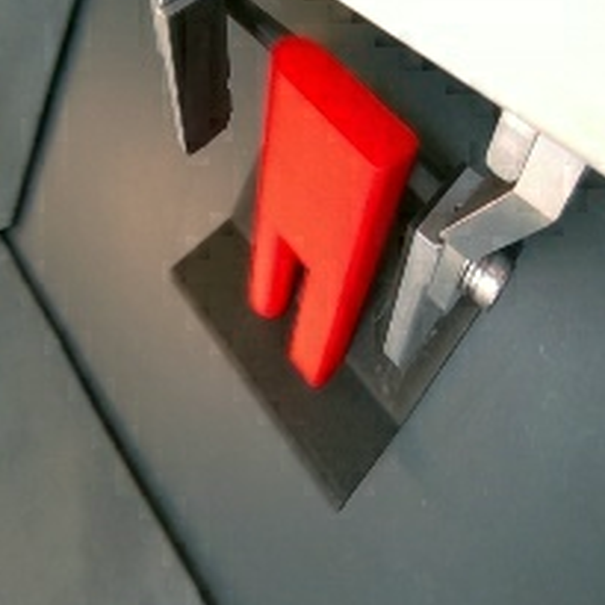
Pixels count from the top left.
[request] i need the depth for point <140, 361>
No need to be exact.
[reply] 0.30 meters
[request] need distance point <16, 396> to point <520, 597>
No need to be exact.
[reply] 0.32 meters
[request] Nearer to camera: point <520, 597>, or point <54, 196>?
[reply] Point <520, 597>
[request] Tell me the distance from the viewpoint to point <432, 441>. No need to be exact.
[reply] 0.21 meters
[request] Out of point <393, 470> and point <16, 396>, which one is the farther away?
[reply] Point <16, 396>
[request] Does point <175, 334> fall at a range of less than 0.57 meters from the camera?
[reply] Yes
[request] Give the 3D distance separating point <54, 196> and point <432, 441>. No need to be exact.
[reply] 0.29 meters
